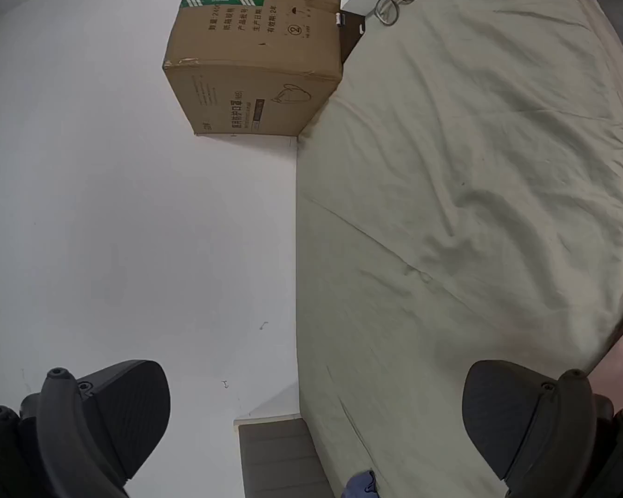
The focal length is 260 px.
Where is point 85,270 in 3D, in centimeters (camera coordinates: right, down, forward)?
(-111.7, 11.7, 99.1)

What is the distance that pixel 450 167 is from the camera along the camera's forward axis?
0.293 meters

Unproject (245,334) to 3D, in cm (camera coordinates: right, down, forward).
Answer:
(-32.2, 42.2, 123.3)

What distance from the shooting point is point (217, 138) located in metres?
1.112

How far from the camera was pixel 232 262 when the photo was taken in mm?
1186

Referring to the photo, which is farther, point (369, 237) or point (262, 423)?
point (262, 423)

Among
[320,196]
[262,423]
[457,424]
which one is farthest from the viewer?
[262,423]

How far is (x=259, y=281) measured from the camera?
4.027ft

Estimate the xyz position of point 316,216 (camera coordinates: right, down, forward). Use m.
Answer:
(0.017, -0.109, 0.880)

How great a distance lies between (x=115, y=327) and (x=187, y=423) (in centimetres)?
66.8

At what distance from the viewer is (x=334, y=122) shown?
68.3cm

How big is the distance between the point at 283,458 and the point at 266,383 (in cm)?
41.7

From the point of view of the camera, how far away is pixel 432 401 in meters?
0.316

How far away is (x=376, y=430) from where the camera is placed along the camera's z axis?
1.536 feet

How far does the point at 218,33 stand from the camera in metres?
0.524

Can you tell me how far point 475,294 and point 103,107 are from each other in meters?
1.591

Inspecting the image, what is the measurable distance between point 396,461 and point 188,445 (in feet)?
4.751

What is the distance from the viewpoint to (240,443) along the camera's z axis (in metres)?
1.069

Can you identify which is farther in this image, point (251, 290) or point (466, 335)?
point (251, 290)

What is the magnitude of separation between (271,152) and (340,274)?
2.554ft

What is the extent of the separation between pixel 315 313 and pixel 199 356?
2.315 feet

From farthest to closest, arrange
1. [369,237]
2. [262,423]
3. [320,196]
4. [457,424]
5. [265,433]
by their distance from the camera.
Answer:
1. [262,423]
2. [265,433]
3. [320,196]
4. [369,237]
5. [457,424]

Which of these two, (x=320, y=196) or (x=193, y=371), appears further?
(x=193, y=371)
